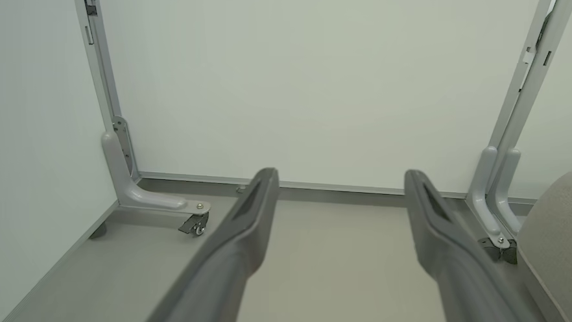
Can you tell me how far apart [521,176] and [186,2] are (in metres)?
0.958

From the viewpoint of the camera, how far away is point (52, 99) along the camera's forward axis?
58.3 cm

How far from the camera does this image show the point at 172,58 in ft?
2.467

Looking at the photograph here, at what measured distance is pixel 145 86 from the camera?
0.791m

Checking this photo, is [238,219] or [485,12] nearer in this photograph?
[238,219]

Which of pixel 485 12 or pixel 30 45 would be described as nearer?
pixel 30 45

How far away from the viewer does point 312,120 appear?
79.3 cm

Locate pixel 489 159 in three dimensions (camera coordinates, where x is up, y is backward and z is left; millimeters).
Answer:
(5, -782, -549)

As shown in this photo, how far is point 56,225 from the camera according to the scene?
0.621 meters

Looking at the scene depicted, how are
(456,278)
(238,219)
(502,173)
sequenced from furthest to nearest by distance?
(502,173), (238,219), (456,278)

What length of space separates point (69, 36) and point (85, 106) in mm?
131

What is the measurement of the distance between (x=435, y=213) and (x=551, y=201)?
2.187 feet

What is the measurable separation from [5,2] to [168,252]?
542 mm

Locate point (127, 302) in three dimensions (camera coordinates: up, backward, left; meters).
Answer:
(-0.280, -0.664, 0.311)

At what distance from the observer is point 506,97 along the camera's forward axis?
0.712 metres

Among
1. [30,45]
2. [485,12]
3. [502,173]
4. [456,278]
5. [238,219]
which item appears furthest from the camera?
[502,173]

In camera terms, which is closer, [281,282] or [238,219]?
[238,219]

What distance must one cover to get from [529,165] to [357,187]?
486 mm

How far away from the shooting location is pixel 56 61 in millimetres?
579

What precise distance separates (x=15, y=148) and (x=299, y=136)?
0.537m

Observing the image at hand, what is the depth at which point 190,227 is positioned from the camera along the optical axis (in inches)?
30.86

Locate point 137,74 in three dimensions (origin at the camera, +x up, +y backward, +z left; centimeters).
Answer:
(20.0, -78.0, 34.0)

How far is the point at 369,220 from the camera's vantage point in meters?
0.871
